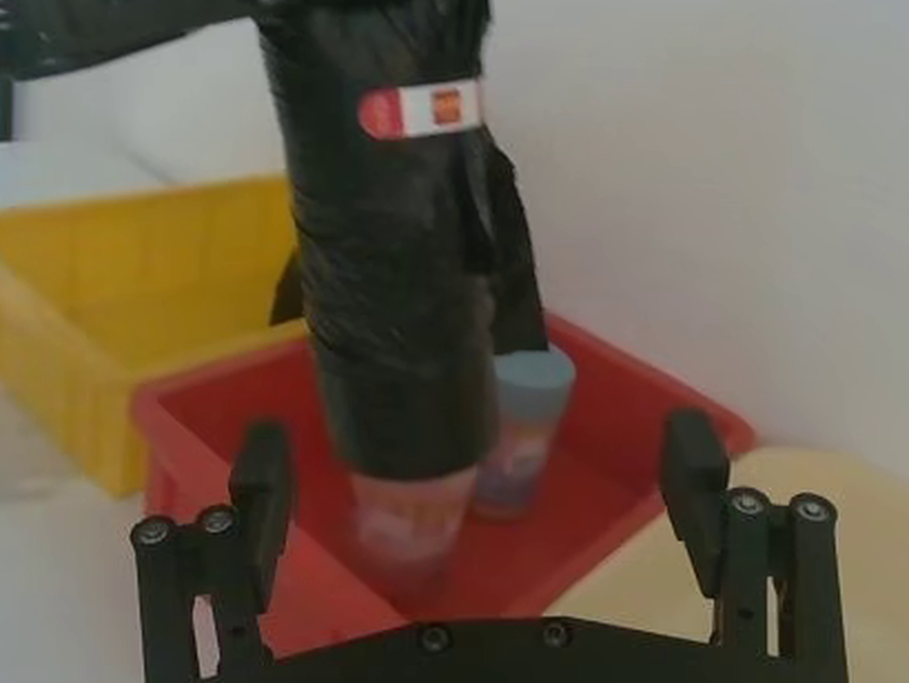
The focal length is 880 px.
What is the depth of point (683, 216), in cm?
44.0
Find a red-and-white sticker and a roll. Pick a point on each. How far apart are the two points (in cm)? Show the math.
Red-and-white sticker: at (422, 111), depth ≈ 18.1 cm
Roll: at (384, 187), depth ≈ 18.5 cm
Gap across the image ≈ 1.7 cm
Depth gap = 18.5 - 18.1 = 0.4 cm
Distance = √(gap across the image² + depth gap²) = √(1.7² + 0.4²) = 1.7 cm
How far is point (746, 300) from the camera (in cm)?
42.6
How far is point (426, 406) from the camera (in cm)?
20.3
